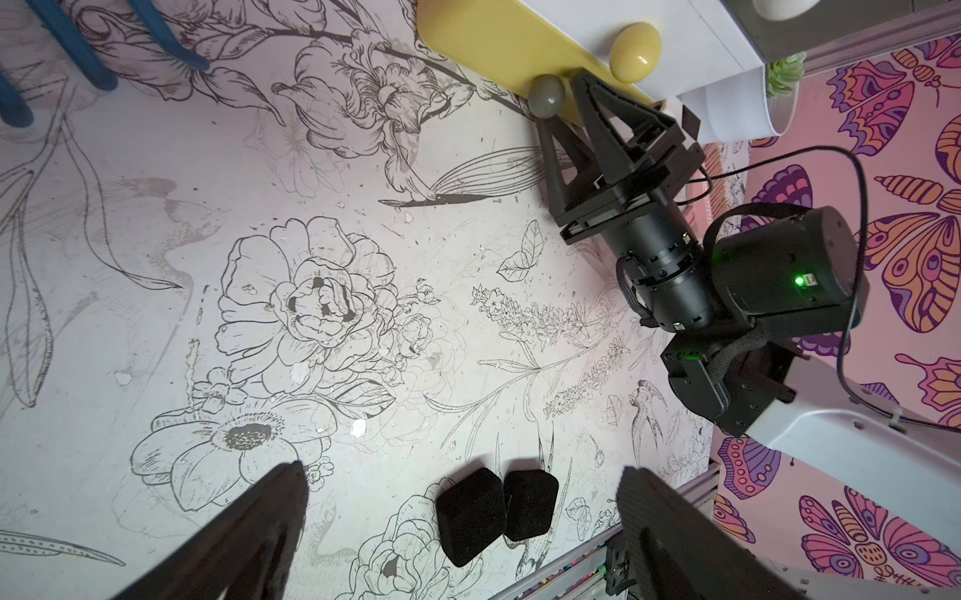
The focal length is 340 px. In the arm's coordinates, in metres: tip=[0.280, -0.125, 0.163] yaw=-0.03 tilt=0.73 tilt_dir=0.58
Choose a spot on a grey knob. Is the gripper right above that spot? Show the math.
Grey knob: at (546, 96)
Spot straight below the gripper: (323, 361)
Gap right in the picture ≈ 0.150 m
Gap up in the picture ≈ 0.177 m
Picture right, in the arm's axes = (cos(yaw), sin(yaw)) = (cos(-0.03), sin(-0.03)) = (1.000, -0.030)
Picture up, in the arm's axes = (-sin(yaw), cos(yaw)) = (0.030, 1.000)
Move = gap right × picture right + gap up × picture up = 0.150 × (1.000, -0.030) + 0.177 × (0.030, 1.000) = (0.155, 0.172) m
Goal = tip + move = (0.280, -0.125) + (0.155, 0.172) = (0.435, 0.047) m
Distance to move = √(0.155² + 0.172²) = 0.232 m
Lined up (within 0.02 m)? 0.232 ≥ 0.02, so no
